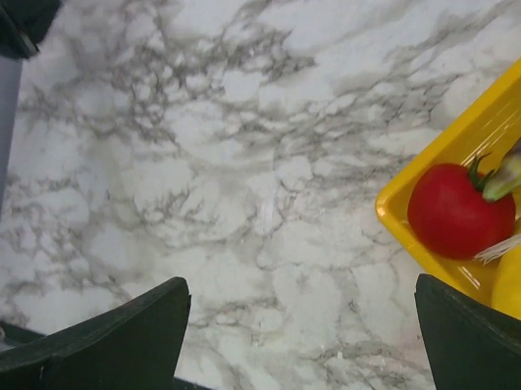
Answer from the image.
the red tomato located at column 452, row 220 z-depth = 27.9 cm.
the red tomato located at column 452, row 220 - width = 7.3 cm.
